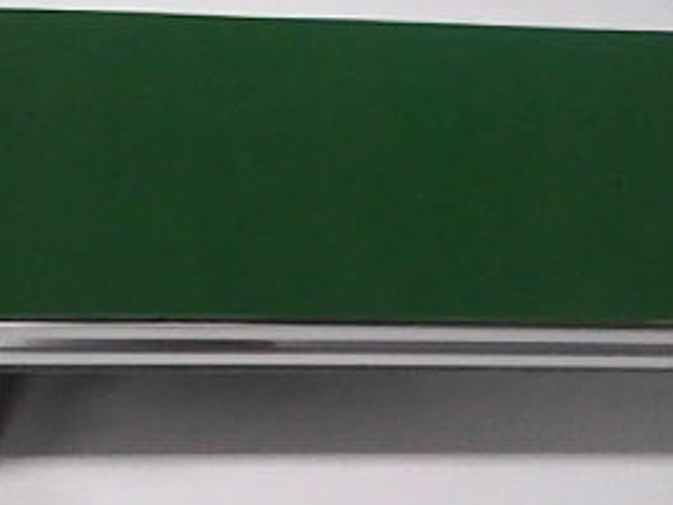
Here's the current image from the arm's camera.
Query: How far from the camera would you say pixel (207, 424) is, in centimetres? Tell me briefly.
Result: Estimated at 45 cm.
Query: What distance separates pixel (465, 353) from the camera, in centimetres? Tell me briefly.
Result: Somewhere near 41 cm.
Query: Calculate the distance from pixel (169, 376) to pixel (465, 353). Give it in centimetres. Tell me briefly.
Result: Around 11 cm, point to point.
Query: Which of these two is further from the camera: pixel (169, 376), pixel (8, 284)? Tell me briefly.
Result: Pixel (169, 376) is the farther one.
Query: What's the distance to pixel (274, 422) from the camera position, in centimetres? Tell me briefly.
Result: Its depth is about 45 cm.
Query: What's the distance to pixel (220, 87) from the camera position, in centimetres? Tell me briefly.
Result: 46 cm from the camera.
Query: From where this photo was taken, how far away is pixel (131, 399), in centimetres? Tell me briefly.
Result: Pixel (131, 399) sits about 45 cm away.
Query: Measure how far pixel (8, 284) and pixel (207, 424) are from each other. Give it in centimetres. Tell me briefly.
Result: Just about 10 cm.
